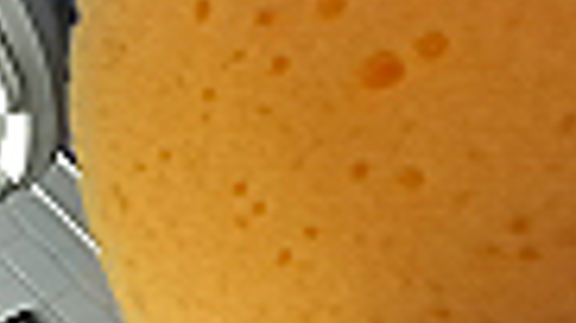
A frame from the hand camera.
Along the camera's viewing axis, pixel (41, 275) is 111.7 centimeters out.
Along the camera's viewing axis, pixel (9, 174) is 67.4 centimeters out.
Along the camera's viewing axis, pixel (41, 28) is 59.8 centimeters out.
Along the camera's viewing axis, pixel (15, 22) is 59.5 centimeters out.
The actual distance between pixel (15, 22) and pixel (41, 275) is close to 68.2 centimeters.
